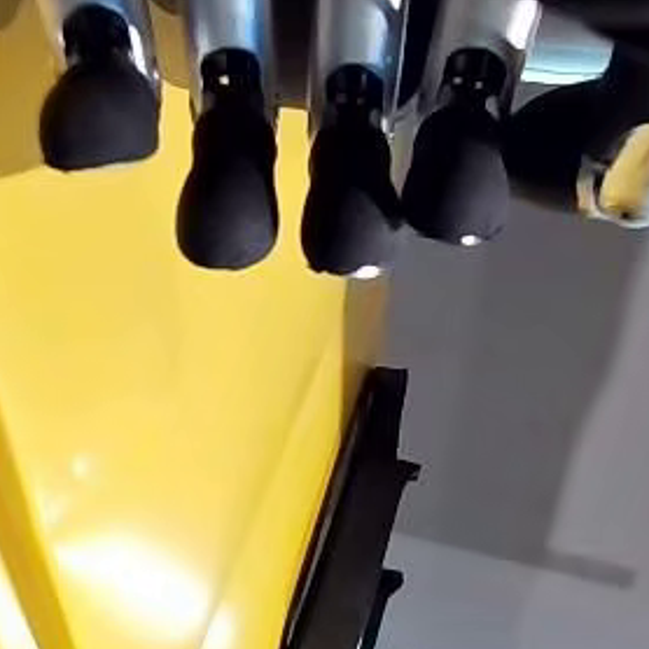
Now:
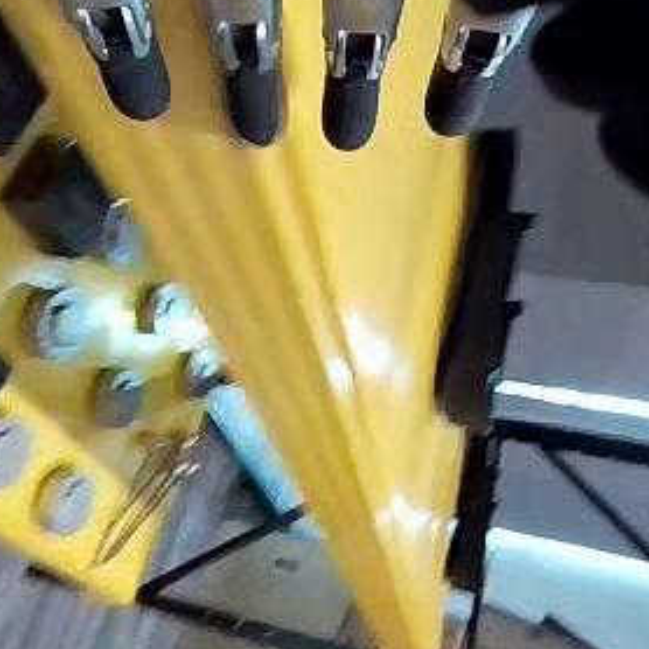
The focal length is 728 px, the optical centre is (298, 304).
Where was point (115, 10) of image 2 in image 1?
on the gripper
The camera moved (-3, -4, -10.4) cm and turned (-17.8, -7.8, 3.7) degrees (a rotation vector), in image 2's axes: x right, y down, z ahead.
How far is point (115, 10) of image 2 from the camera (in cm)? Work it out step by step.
In image 1: it moves with the camera, so can't triangulate
Depth ≈ 10.1 cm
